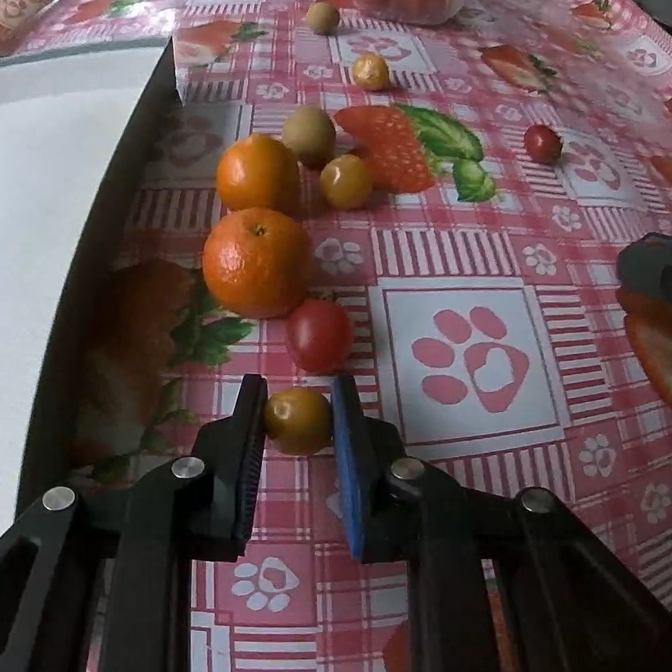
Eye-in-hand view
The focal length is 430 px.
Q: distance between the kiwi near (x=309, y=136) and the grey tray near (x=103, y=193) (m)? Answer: about 0.096 m
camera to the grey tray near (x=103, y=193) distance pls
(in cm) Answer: about 14.8 cm
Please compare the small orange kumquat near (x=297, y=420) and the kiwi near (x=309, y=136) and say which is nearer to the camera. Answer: the small orange kumquat
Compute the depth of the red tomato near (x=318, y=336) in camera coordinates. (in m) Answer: about 0.134 m
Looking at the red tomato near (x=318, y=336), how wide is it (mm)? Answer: about 22 mm
